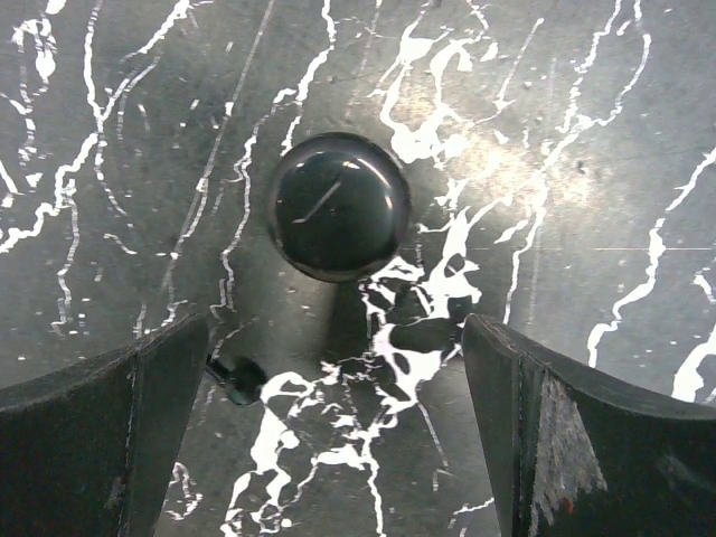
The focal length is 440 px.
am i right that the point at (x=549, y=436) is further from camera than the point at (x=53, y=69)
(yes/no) No
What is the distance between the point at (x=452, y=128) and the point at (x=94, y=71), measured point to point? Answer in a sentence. The point at (x=452, y=128) and the point at (x=94, y=71) sit about 12.8 cm from each other.
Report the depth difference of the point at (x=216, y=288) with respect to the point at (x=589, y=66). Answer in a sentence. The extra depth of the point at (x=216, y=288) over the point at (x=589, y=66) is 3.2 cm.
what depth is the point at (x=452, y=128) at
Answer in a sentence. Measured from the camera, the point at (x=452, y=128) is 14.8 cm away.
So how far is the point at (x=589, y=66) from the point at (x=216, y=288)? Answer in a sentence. Taking depth into account, the point at (x=589, y=66) and the point at (x=216, y=288) are 15.1 cm apart.
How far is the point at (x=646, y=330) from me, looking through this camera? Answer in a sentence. In camera coordinates, the point at (x=646, y=330) has a depth of 15.7 cm.
